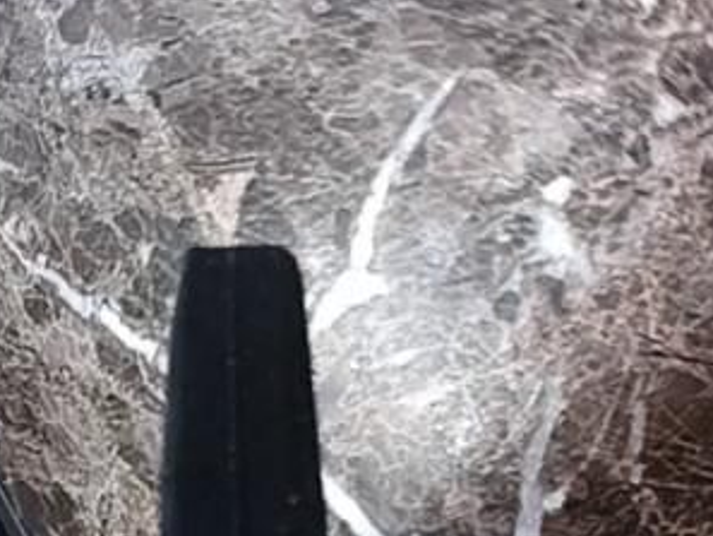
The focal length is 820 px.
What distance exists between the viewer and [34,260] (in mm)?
229

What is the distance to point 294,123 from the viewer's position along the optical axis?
17.8 cm

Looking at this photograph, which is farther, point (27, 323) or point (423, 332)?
point (27, 323)

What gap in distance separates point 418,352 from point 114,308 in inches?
3.55

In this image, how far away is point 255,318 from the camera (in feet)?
0.232

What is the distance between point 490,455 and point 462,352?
2.0 cm

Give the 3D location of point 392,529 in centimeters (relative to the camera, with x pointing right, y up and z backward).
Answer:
(0.8, -5.2, -16.0)

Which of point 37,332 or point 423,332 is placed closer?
point 423,332

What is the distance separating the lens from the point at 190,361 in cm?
6.7

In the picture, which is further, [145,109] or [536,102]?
[145,109]

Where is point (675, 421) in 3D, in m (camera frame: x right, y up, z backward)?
(0.054, -0.025, -0.131)

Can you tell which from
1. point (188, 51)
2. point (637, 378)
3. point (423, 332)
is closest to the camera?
point (637, 378)

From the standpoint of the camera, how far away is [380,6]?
0.167 m

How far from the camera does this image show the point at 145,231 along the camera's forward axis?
20.3cm

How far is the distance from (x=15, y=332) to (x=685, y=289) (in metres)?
0.189

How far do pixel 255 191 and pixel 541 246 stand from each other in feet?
0.224

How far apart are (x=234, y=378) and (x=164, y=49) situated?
15.6 cm

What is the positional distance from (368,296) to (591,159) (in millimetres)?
53

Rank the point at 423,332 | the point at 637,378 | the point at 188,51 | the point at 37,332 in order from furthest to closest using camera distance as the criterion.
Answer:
1. the point at 37,332
2. the point at 188,51
3. the point at 423,332
4. the point at 637,378

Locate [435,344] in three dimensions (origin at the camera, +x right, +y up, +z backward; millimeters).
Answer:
(15, -15, -157)

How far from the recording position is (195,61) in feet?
0.644

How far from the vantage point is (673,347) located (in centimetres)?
13.2

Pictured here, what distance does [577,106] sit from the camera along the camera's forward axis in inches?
5.66
